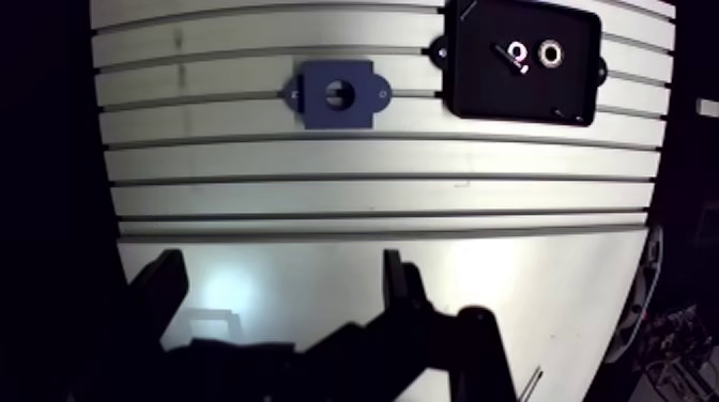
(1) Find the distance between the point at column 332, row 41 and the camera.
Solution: 427 mm
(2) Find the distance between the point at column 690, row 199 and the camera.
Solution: 1628 mm
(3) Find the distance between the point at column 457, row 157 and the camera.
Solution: 488 mm
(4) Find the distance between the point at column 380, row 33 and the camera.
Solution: 427 mm
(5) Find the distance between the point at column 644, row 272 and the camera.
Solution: 565 mm
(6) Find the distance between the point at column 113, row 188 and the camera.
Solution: 476 mm
